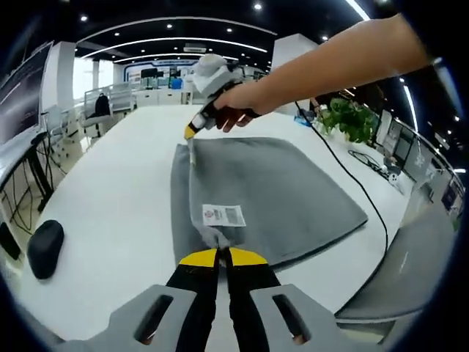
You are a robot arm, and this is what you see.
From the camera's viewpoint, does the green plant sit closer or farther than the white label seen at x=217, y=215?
Farther

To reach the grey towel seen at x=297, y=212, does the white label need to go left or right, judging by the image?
Right

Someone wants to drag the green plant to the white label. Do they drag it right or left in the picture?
Left

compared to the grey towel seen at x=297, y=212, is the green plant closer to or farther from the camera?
Farther

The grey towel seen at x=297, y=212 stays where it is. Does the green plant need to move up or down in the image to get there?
Down

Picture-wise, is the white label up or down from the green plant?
Down

